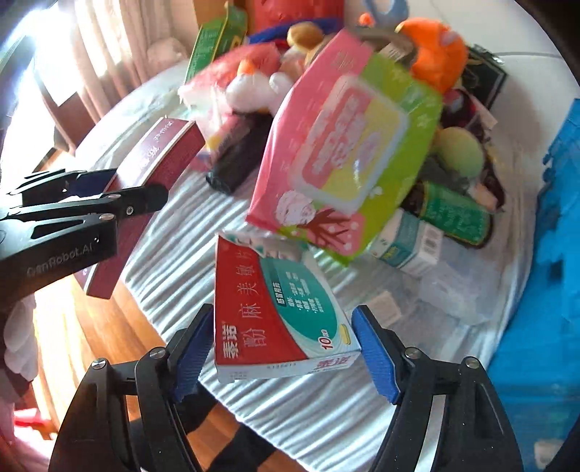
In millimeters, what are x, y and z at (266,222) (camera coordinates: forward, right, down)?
(147, -13, -17)

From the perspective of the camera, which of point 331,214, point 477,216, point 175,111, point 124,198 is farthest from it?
point 175,111

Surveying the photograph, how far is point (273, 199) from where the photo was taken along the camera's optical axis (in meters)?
0.139

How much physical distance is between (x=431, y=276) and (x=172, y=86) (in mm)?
627

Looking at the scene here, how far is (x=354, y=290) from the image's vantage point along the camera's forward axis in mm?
187

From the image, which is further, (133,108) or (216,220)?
(133,108)

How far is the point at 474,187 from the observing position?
0.201 m

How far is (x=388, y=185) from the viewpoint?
5.49 inches

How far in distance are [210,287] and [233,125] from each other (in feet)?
0.553

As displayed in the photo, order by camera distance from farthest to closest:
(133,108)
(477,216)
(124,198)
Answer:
1. (133,108)
2. (477,216)
3. (124,198)

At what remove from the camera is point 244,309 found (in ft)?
0.335

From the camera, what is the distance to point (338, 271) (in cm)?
19.4

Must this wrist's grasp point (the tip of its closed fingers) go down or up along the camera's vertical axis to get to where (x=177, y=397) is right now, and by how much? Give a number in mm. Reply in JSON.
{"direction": "down", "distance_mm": 18}

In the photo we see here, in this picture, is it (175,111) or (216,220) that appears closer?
(216,220)

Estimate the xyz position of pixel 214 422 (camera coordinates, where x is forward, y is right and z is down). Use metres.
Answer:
(0.657, -0.284, 0.694)

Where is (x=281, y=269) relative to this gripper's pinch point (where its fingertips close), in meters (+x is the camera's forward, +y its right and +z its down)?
(0.005, -0.004, -0.023)

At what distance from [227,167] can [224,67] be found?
13.9 centimetres

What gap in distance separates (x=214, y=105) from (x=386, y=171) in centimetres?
21.0

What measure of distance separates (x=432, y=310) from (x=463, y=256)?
0.078 meters

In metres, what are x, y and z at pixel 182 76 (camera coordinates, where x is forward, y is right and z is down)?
(0.419, -0.279, -0.459)

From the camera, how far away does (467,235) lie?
180 mm

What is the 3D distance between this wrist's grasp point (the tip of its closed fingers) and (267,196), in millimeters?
70

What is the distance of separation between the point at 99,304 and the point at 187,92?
1172 millimetres

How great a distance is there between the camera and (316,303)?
0.119m

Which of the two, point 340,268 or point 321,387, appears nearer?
point 321,387

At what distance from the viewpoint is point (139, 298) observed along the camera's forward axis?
18.3 centimetres

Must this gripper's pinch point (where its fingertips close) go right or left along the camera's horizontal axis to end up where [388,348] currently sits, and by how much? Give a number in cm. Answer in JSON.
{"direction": "right", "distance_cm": 4.1}
